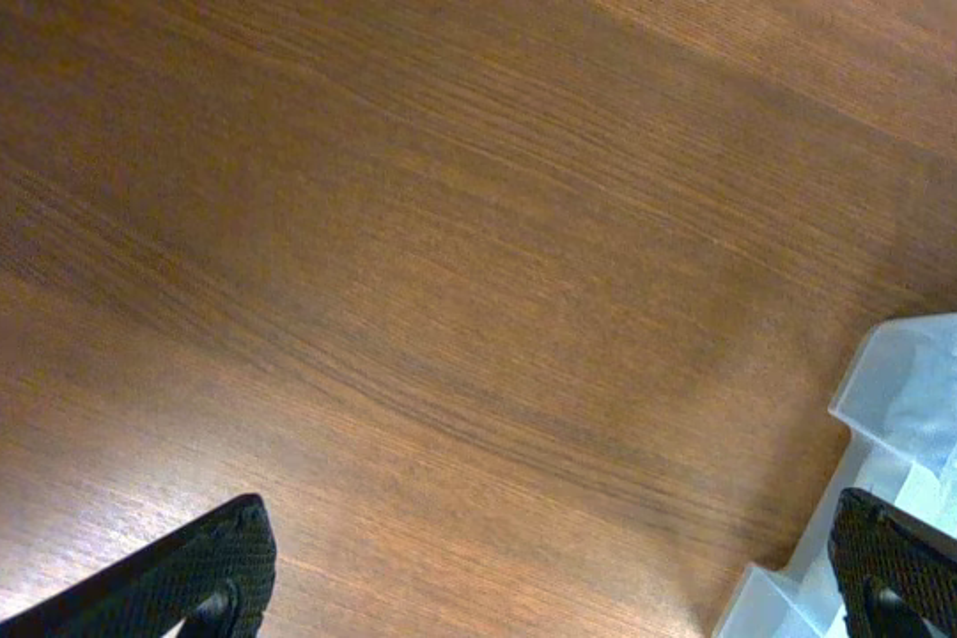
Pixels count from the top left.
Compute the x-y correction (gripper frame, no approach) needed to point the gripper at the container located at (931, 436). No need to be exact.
17 centimetres right / 9 centimetres down.
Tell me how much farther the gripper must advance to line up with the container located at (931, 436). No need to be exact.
About 14 centimetres.
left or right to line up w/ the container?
Right.
